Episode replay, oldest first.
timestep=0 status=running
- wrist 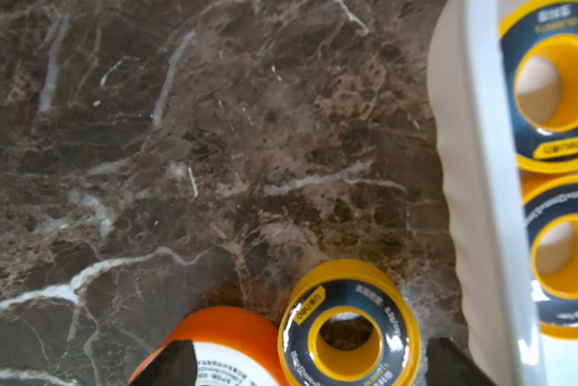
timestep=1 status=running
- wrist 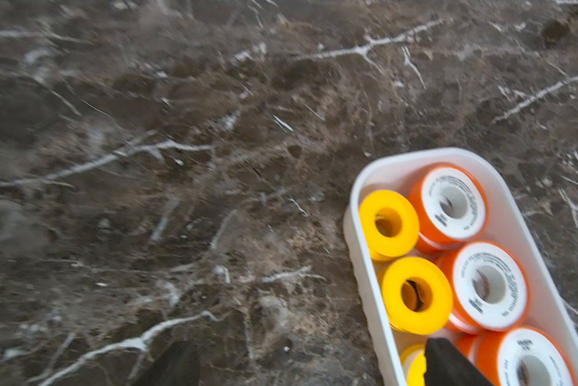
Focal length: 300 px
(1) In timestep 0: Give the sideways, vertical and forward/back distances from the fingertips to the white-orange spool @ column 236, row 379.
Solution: Left by 2.8 cm, down by 3.0 cm, forward by 1.1 cm
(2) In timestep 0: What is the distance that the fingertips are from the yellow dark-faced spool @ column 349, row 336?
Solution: 4.8 cm
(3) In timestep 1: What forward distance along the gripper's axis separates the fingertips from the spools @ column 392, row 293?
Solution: 12.6 cm
